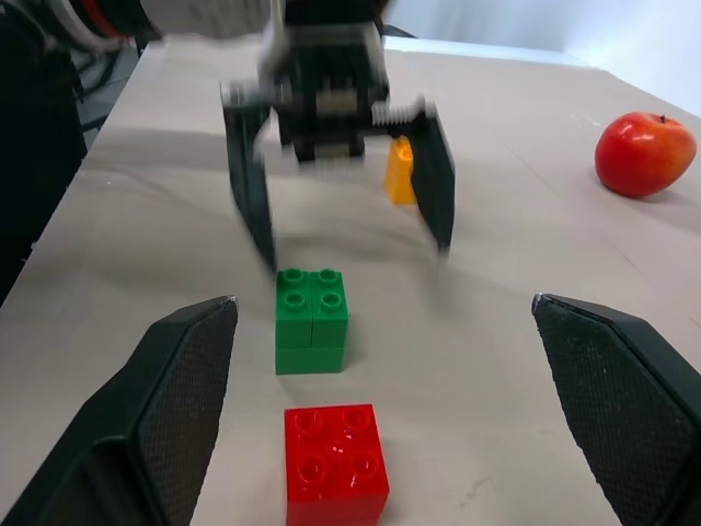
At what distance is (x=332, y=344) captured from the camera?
202 millimetres

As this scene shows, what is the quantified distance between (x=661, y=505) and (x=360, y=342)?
6.87 inches

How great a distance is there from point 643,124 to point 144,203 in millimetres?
425

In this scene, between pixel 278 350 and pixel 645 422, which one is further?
pixel 278 350

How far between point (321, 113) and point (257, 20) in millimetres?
77

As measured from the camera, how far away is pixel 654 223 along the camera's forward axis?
372mm

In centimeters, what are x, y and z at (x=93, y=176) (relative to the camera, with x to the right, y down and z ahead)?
(-18.7, -6.3, 32.1)

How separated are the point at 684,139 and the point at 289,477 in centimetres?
43.8

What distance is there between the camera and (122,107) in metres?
0.418

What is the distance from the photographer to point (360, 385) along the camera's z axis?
0.213m

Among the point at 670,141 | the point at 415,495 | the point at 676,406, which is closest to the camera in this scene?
the point at 676,406

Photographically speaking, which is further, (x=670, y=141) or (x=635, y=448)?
(x=670, y=141)

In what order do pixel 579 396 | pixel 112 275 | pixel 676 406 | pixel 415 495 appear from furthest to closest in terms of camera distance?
1. pixel 112 275
2. pixel 415 495
3. pixel 579 396
4. pixel 676 406

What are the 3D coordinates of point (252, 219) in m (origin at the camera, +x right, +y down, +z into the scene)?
(-0.042, -0.019, 0.195)

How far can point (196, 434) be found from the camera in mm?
74

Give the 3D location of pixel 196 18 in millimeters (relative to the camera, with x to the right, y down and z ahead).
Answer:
(-83, -136, 240)

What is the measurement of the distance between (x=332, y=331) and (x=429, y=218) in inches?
3.20

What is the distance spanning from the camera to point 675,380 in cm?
6.3

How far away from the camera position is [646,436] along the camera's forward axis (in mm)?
65

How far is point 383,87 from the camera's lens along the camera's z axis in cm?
21.8

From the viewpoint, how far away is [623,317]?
7.8cm

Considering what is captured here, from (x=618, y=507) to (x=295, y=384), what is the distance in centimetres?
15.5

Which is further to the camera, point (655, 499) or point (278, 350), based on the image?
point (278, 350)
